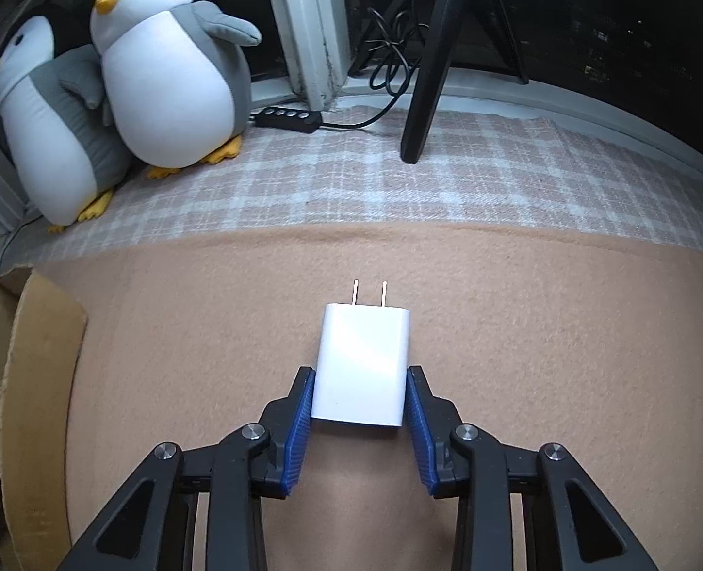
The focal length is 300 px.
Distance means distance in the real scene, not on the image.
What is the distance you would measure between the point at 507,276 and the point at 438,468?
116 millimetres

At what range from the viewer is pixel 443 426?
0.08 m

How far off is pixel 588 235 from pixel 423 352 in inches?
5.66

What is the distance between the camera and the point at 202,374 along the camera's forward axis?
139 mm

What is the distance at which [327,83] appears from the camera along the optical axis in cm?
23.6

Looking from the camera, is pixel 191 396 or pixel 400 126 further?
pixel 400 126

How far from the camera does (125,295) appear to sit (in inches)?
6.76

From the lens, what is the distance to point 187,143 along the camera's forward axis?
199 millimetres

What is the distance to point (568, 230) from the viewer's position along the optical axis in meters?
0.16

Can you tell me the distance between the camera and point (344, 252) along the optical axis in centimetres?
16.5

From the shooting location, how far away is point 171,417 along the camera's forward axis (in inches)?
5.05

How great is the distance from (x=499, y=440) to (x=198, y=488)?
0.12 m

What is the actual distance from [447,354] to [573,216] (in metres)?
0.14

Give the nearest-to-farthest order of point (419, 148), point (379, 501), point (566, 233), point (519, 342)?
point (379, 501)
point (519, 342)
point (566, 233)
point (419, 148)

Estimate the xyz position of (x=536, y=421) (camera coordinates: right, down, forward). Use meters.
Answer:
(0.086, 0.062, 0.109)

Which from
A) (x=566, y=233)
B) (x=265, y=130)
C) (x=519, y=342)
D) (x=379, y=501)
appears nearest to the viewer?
(x=379, y=501)

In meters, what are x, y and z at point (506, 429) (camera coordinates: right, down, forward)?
(0.069, 0.064, 0.110)

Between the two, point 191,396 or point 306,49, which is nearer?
point 191,396

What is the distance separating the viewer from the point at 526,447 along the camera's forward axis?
104mm

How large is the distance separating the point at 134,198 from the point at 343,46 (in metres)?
0.25

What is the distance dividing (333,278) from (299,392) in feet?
0.24

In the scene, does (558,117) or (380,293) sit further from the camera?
(558,117)

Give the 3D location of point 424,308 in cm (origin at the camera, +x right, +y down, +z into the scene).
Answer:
(3.6, 1.1, 14.4)
